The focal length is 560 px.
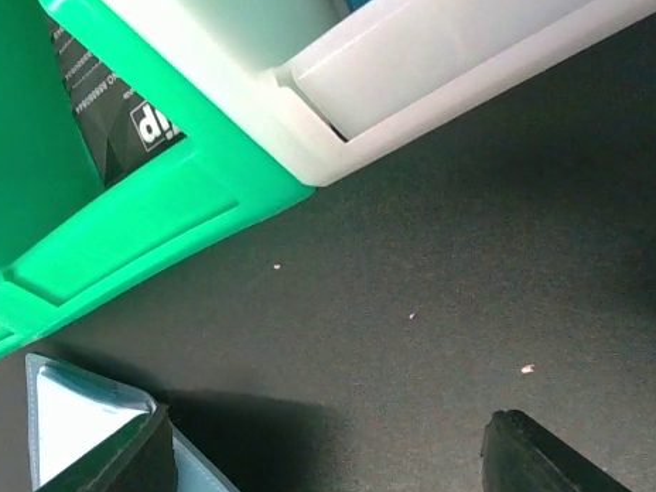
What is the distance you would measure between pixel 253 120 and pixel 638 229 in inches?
3.31

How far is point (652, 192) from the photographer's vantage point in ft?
0.38

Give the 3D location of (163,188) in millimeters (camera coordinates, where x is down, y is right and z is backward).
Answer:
(-14, -39, -131)

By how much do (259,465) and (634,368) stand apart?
0.392ft

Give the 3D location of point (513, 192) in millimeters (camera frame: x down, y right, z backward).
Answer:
(-13, 44, -132)

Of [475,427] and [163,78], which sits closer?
[163,78]

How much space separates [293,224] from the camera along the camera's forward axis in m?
0.17

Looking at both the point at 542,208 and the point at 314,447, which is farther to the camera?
the point at 314,447

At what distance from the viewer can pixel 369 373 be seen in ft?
0.52

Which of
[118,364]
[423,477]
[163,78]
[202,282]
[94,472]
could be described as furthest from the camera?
[118,364]

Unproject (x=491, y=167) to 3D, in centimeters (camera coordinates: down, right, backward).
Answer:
(-1.9, 3.9, -13.5)

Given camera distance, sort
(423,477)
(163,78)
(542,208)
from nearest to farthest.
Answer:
(163,78) → (542,208) → (423,477)

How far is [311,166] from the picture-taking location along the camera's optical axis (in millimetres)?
116

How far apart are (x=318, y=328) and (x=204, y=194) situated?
0.191ft

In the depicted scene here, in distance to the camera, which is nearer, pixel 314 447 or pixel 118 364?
pixel 314 447

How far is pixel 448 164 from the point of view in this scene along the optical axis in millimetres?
141

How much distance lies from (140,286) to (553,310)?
150mm

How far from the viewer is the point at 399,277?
151 millimetres

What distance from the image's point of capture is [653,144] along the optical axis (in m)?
0.12

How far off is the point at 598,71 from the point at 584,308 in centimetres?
5.2

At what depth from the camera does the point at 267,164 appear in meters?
0.12

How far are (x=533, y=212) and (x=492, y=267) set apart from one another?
0.02m

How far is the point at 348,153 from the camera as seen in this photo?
0.11m
